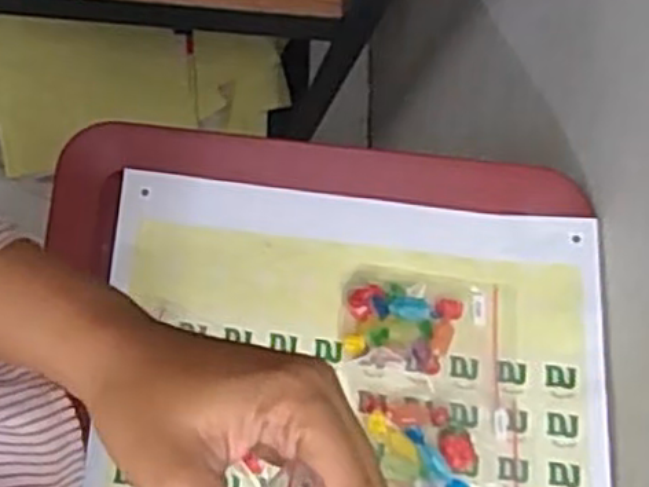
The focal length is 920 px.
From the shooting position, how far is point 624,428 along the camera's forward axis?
2.013ft

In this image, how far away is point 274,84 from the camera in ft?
4.131

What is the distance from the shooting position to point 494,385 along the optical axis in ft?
2.131

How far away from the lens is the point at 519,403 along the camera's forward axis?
64.7 cm

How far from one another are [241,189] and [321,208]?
2.29 inches

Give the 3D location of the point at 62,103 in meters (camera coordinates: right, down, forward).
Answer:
(-0.368, -0.195, 1.237)

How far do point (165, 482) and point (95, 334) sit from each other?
0.056 metres

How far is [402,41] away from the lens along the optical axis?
113.0 cm

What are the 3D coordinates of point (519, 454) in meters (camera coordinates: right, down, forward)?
(0.118, 0.132, 0.638)

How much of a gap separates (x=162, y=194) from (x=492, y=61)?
21.03 inches

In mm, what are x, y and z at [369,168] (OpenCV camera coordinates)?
(28, -54, 662)

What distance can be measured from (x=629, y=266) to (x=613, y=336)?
46mm

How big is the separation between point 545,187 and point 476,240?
2.36 inches

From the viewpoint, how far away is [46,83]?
1224mm

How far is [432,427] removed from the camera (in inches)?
24.75

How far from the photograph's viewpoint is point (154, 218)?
0.629m

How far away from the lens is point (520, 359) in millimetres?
655
